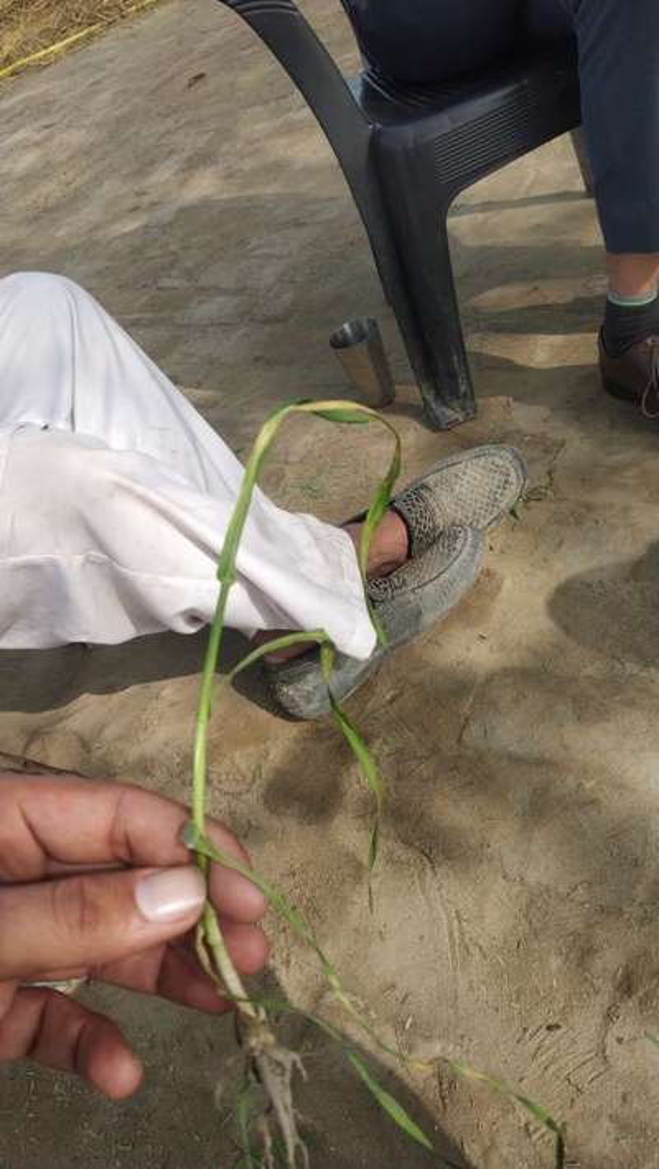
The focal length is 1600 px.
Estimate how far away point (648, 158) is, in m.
1.582
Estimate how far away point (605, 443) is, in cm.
173.5
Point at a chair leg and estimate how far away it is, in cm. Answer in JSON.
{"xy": [430, 313], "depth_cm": 179.7}
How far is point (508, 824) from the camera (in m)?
1.384
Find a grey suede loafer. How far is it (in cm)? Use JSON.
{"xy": [396, 616], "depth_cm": 155.1}
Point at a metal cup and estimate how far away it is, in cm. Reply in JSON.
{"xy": [364, 361], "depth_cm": 191.3}
